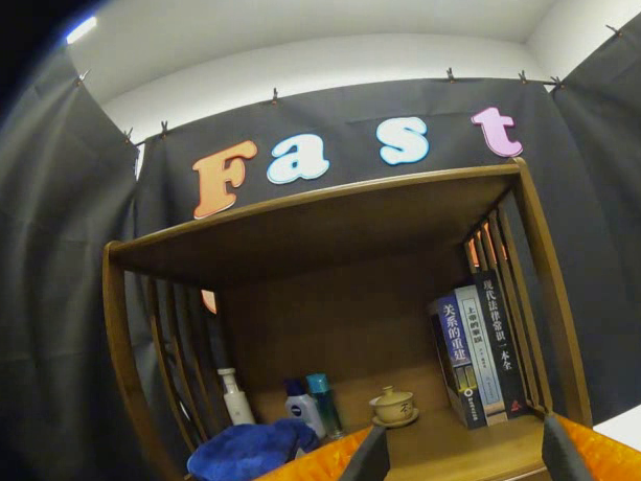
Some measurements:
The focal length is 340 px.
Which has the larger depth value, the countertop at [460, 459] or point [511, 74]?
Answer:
point [511, 74]
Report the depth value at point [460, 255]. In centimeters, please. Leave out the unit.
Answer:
69.3
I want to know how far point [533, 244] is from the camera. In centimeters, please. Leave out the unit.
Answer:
34.1
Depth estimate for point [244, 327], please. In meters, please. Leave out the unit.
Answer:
0.744
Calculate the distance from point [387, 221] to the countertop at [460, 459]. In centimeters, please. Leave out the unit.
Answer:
40.1
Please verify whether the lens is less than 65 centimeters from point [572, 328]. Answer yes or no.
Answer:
yes
